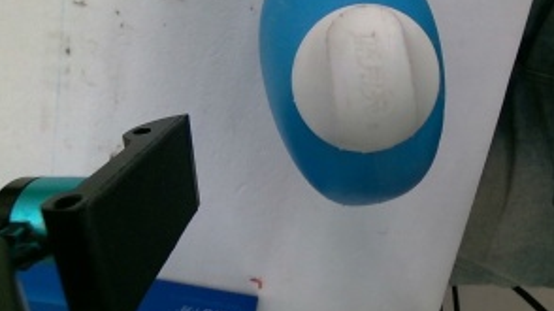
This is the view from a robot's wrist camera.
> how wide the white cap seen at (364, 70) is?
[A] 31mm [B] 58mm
A
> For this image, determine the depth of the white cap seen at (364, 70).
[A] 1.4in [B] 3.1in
B
